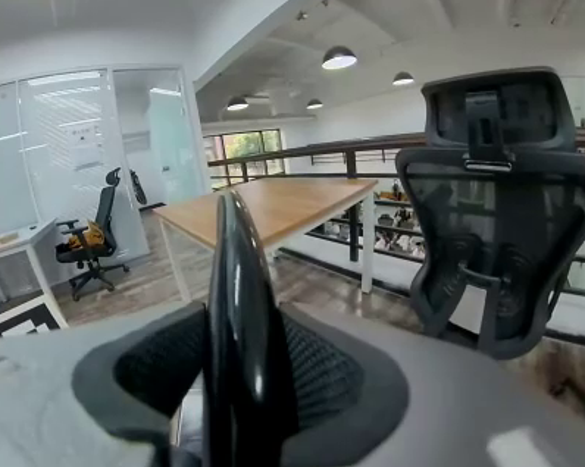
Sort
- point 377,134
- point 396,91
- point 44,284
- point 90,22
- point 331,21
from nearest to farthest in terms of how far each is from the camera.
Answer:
point 44,284 → point 90,22 → point 331,21 → point 396,91 → point 377,134

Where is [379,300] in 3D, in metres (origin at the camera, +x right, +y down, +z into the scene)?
(0.580, 0.444, 1.469)

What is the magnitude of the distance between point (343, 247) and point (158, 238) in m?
2.631

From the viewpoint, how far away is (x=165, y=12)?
1.761m

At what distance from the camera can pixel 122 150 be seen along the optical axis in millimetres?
1966

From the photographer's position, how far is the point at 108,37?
4.609 feet

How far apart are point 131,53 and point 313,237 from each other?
3.113 m

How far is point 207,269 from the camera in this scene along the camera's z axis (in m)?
2.054

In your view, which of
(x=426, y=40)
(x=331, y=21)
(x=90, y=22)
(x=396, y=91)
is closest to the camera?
(x=90, y=22)

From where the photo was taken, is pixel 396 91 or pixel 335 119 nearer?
pixel 396 91

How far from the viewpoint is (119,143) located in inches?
75.53

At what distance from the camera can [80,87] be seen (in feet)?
4.634

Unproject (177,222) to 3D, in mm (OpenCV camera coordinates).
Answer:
(-538, -40, 945)

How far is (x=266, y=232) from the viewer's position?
724mm

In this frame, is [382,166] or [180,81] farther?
[382,166]

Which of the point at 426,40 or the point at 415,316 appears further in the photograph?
the point at 426,40

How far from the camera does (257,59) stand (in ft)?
15.206

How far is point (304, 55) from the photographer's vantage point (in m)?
4.937

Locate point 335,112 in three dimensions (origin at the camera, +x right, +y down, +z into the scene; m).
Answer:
(1.568, -3.911, 6.682)

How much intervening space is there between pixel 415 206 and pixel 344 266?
115.0 cm

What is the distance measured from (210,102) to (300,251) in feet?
15.577

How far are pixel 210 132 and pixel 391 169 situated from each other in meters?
5.431

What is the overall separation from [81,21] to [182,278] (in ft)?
10.751
